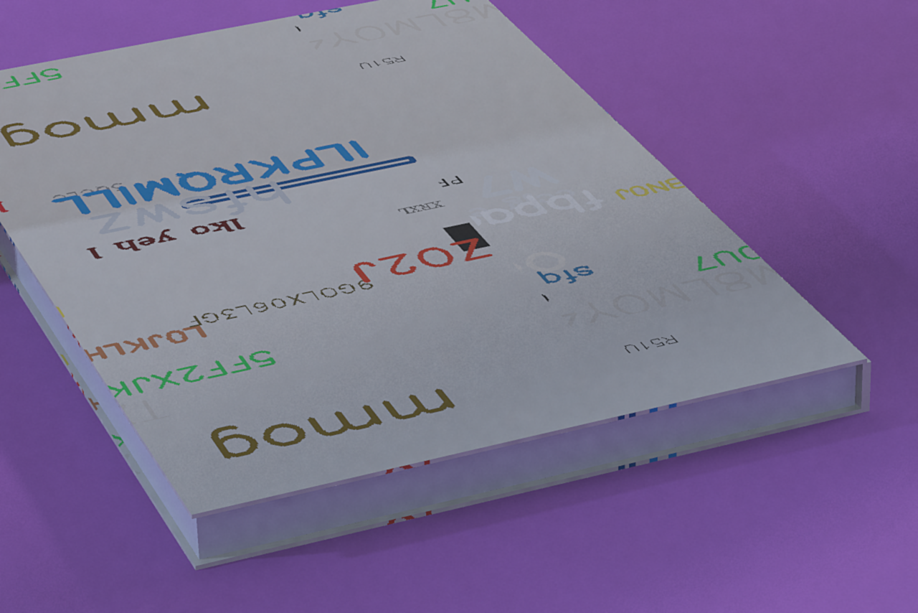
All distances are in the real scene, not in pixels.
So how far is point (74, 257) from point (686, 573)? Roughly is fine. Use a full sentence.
The Euclidean distance from point (74, 257) to point (686, 573) measures 176 millimetres.
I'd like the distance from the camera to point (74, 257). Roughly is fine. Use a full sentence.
Point (74, 257) is at a depth of 794 millimetres.
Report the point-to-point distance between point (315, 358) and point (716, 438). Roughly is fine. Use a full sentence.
A string stretched from point (315, 358) to point (716, 438) would measure 87 millimetres.
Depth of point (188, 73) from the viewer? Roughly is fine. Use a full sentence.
Point (188, 73) lies at roughly 880 millimetres from the camera.
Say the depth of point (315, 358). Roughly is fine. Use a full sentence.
The distance between the lens and point (315, 358) is 750 millimetres.
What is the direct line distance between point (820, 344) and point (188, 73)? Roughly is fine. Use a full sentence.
The direct distance between point (820, 344) and point (188, 73) works out to 205 millimetres.
